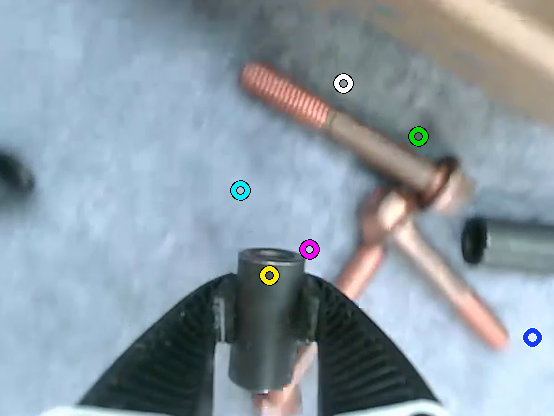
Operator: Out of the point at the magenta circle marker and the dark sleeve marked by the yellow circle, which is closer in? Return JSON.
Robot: {"answer": "dark sleeve marked by the yellow circle"}
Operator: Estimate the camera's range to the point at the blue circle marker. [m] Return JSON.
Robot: {"answer_m": 0.150}
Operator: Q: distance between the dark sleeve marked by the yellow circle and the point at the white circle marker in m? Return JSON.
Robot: {"answer_m": 0.060}
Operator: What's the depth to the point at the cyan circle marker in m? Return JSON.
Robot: {"answer_m": 0.136}
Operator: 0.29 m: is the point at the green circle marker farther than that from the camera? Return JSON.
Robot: {"answer": false}
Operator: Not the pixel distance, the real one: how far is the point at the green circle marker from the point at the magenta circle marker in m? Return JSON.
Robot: {"answer_m": 0.050}
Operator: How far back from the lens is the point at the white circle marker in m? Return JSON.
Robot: {"answer_m": 0.124}
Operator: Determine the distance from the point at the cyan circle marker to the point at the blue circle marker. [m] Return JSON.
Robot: {"answer_m": 0.116}
